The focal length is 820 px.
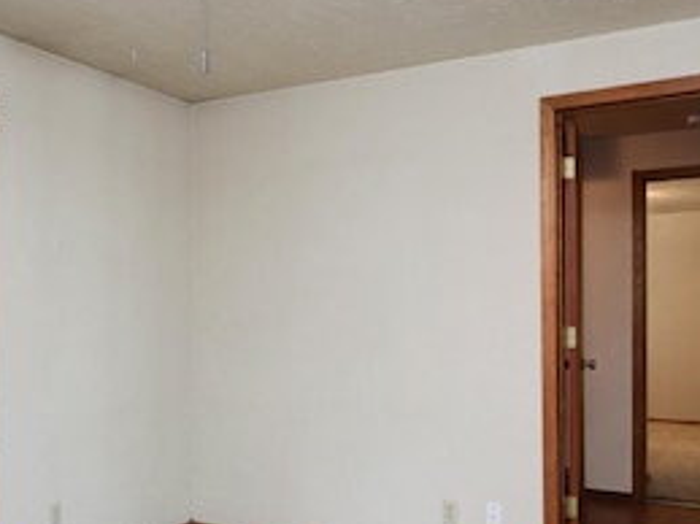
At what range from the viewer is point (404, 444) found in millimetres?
4166

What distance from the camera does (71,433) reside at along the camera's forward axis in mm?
3855

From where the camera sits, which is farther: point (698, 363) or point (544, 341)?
point (698, 363)

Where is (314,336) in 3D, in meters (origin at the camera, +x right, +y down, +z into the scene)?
(-0.20, 0.41, 4.45)

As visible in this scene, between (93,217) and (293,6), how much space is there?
1.49 meters

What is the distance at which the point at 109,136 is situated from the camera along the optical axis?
13.9 feet

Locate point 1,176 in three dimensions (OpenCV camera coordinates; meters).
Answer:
(-1.57, -0.38, 3.57)

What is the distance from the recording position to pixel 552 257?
392 centimetres

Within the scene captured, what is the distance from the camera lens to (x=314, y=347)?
4442mm

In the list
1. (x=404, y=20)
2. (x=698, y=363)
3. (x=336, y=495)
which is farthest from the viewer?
(x=698, y=363)

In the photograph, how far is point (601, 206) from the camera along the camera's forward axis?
5986 millimetres

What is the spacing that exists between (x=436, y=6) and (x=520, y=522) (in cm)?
232

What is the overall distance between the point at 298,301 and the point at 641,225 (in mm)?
2623

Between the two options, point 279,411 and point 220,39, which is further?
point 279,411

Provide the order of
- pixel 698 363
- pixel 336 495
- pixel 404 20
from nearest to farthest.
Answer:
pixel 404 20 → pixel 336 495 → pixel 698 363

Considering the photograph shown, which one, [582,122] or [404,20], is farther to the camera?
[582,122]

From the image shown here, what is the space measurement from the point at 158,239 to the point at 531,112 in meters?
2.06

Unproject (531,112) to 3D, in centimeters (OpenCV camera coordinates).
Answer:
(82, -68, 403)

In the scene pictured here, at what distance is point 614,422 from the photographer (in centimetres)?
577

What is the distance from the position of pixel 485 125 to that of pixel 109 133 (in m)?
1.89

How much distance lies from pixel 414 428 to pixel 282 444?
0.79 meters

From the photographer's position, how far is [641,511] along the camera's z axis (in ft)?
17.5

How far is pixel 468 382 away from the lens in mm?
4046
